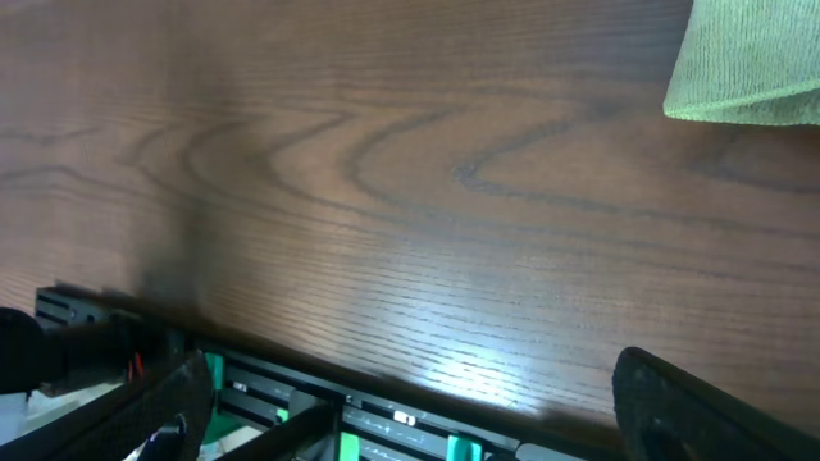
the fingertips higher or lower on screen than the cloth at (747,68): lower
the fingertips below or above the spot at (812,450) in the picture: above
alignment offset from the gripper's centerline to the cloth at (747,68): right 0.159 m; up 0.059 m
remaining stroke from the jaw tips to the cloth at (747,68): 0.136 m
